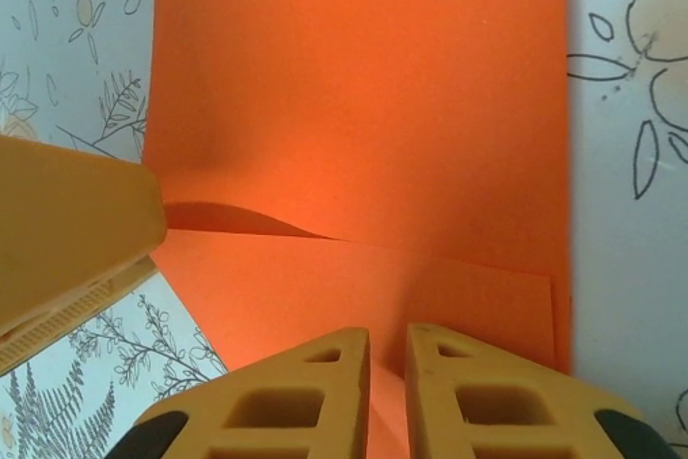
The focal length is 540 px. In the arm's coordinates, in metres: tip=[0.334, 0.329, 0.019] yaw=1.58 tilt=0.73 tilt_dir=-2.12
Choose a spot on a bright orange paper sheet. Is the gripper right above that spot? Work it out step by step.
Bright orange paper sheet: at (293, 291)
Spot straight below the gripper: (396, 349)
Error right in the image ~ -0.025 m
Error up in the image ~ 0.006 m
Image right, in the arm's axes = (cos(yaw), sin(yaw)) = (cos(1.58), sin(1.58)) = (-0.009, 1.000)
Image up, in the arm's axes = (-sin(yaw), cos(yaw)) = (-1.000, -0.009)
Move = error right * image right + error up * image up = -0.025 * (-0.009, 1.000) + 0.006 * (-1.000, -0.009) = (-0.006, -0.025) m
New position = tip + move = (0.334, 0.329) + (-0.006, -0.025) = (0.328, 0.304) m
Distance to move = sqrt((-0.006)**2 + (-0.025)**2) = 0.026 m
Lined up (within 0.02 m)? 0.026 >= 0.02, so no
